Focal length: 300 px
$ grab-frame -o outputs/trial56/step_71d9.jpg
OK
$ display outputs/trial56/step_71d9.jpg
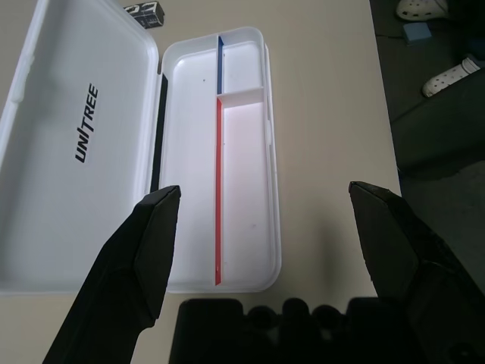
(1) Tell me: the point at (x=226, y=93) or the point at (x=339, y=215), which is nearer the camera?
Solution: point at (x=339, y=215)
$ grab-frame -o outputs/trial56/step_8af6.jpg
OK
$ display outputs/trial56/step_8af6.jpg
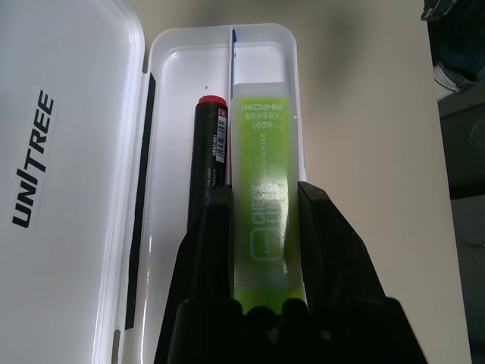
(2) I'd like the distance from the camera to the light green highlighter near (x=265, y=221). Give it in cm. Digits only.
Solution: 10.2
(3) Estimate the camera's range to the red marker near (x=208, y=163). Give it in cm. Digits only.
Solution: 15.0
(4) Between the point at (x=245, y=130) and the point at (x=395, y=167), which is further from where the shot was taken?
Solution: point at (x=395, y=167)
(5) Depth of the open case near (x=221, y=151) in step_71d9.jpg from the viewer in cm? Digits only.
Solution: 21.3
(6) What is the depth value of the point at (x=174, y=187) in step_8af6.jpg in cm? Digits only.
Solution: 16.1
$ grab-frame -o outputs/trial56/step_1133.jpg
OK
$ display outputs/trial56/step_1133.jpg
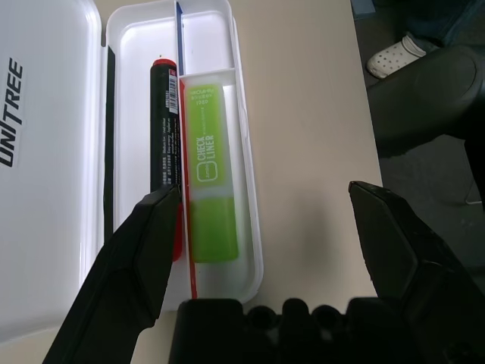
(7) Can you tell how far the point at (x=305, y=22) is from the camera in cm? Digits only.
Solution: 20.4
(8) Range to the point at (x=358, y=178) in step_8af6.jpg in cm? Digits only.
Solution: 16.0
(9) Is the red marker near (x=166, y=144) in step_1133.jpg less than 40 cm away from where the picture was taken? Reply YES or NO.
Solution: YES
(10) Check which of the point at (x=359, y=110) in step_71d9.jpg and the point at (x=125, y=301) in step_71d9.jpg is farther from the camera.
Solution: point at (x=359, y=110) in step_71d9.jpg
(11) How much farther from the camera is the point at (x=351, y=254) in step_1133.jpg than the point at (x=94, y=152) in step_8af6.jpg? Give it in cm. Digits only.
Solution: 2.6
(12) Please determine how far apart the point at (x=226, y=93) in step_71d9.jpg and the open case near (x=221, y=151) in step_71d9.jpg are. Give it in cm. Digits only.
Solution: 4.4
